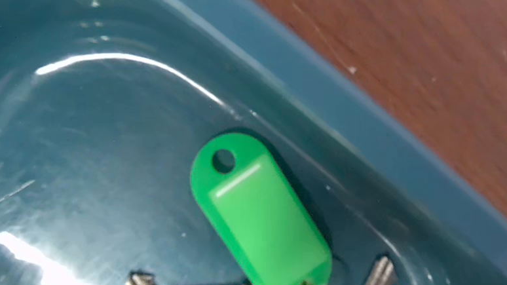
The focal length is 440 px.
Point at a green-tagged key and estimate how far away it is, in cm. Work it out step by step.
Location: (245, 194)
Edges: (226, 244), (297, 196)
Apparent size = sqrt((297 - 226)^2 + (244 - 196)^2) = 86 px
Actual size: about 2.3 cm
Distance = focal length * actual size / apparent size = 440 * 2.3 / 86 = 11.8 cm
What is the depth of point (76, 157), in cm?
11.5
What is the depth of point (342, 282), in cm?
13.0
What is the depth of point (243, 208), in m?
0.118
